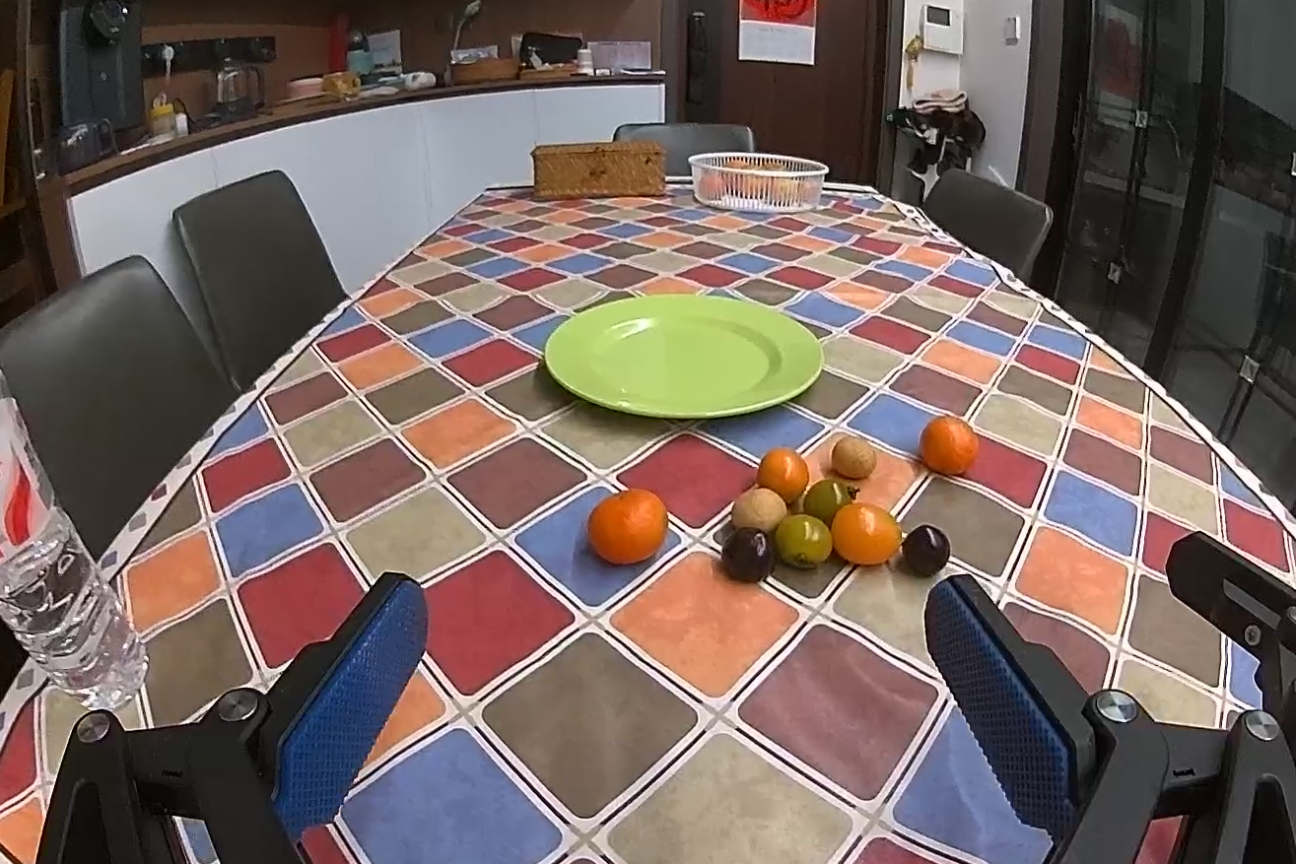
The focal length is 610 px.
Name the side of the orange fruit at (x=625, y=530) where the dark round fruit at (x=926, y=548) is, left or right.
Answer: right
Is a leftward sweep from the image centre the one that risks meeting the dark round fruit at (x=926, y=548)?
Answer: no
